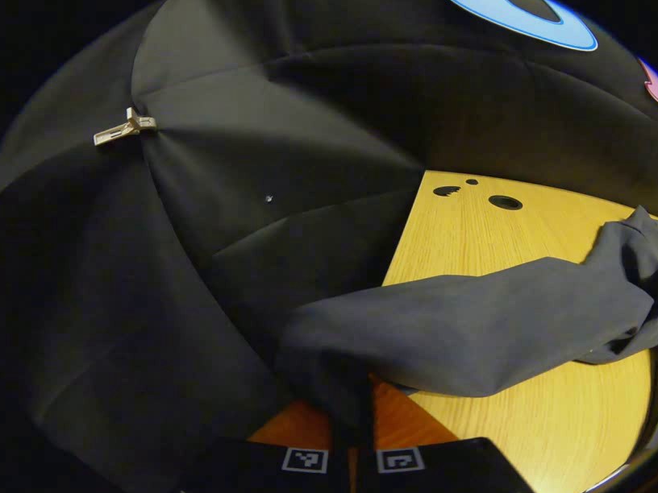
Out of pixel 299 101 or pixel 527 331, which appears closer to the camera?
pixel 527 331

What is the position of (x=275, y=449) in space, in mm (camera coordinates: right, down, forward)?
(-21, 79, 61)

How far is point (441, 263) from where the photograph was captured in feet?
0.765

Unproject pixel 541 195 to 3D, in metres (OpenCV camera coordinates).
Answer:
(0.368, -0.115, 0.333)

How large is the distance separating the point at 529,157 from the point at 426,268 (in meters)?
0.344

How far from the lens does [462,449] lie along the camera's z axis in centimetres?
5.2

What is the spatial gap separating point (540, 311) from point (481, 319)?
56mm

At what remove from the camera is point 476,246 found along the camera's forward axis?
24.7cm

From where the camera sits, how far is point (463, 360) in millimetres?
123

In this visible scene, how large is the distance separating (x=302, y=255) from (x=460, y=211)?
284mm

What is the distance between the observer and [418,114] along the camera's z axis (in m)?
0.358

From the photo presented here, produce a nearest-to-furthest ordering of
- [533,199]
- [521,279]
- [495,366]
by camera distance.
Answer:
[495,366] → [521,279] → [533,199]

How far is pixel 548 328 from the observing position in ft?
0.413

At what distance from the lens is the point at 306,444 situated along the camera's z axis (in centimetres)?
7.0

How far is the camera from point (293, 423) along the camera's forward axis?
8.6cm

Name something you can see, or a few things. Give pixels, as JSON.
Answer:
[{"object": "clip", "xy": [124, 128]}]

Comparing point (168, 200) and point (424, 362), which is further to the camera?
point (168, 200)

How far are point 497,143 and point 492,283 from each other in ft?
1.074
